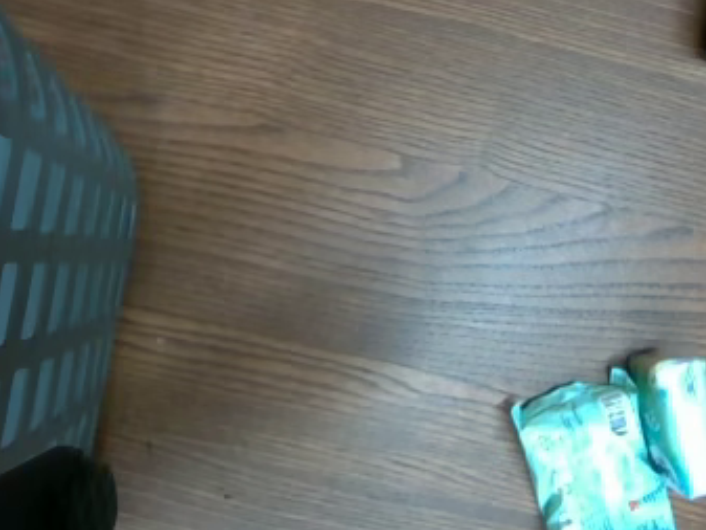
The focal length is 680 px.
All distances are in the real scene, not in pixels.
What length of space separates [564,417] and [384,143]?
0.192 metres

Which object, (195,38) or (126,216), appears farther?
(195,38)

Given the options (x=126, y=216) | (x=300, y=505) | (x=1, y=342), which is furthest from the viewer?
(x=300, y=505)

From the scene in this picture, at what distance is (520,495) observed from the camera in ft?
1.321

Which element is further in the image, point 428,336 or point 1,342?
point 428,336

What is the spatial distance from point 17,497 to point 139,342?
334mm

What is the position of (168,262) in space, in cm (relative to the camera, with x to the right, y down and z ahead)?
(-10.5, -0.2, 40.8)

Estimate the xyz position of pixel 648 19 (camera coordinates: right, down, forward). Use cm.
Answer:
(18.6, -15.5, 40.6)

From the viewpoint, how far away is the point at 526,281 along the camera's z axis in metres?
0.405

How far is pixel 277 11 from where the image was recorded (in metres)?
0.409

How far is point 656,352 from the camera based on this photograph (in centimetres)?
40.3

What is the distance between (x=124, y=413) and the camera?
0.407 metres

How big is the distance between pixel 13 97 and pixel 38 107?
0.019 metres

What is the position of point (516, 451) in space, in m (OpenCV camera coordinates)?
(0.099, 0.112, 0.403)

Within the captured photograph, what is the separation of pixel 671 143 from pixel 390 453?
0.843 feet

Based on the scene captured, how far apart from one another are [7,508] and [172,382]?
333 mm

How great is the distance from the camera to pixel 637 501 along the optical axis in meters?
0.372

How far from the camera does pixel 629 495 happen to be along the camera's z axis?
0.372 m

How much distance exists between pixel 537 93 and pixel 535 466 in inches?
8.77

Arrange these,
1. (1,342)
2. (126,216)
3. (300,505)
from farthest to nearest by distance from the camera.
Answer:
(300,505) > (126,216) > (1,342)

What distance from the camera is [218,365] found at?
0.407 m

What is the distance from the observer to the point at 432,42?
40.8cm
